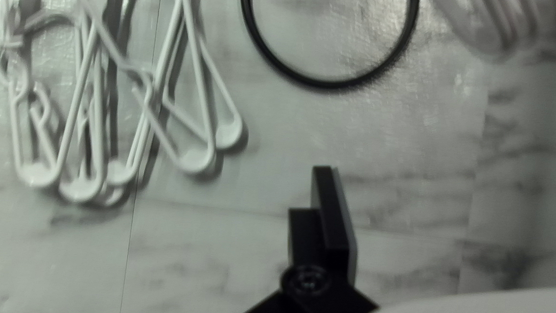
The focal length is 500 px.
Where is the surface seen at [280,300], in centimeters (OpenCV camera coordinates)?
(0.0, 3.0, 10.2)

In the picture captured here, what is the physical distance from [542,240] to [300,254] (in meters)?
0.301

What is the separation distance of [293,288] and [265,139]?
233 mm

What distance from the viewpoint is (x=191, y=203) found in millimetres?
325

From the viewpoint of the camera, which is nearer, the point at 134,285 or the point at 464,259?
the point at 134,285

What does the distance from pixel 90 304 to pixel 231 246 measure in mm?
100

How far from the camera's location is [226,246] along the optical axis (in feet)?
1.078

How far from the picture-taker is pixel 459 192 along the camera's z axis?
0.346 meters

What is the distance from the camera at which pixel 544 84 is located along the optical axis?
1.163ft

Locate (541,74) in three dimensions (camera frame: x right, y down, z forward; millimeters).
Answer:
(182, -56, 354)

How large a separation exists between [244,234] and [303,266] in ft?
0.741

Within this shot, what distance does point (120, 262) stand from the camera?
32.2 centimetres

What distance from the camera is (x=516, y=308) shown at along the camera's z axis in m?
0.075

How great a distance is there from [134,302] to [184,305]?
0.033m

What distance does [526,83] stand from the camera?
1.157 feet

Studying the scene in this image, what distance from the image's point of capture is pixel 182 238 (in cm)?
32.5

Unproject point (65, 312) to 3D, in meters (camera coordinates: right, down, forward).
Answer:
(-0.140, 0.103, 0.319)

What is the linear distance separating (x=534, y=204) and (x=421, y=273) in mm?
94

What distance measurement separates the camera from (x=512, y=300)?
76 mm
